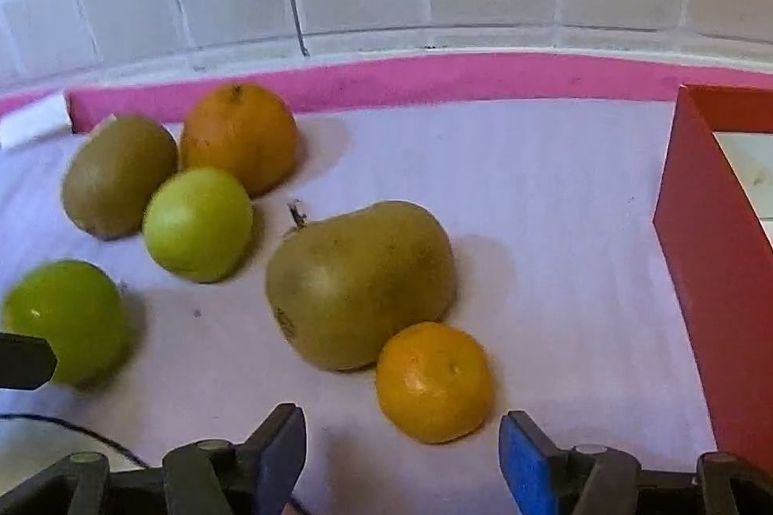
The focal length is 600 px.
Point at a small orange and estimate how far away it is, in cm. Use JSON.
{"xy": [435, 381], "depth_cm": 17.5}
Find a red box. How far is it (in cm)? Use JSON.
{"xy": [747, 286], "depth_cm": 15.0}
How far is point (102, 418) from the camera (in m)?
0.205
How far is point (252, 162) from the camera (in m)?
0.264
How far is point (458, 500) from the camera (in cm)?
17.2
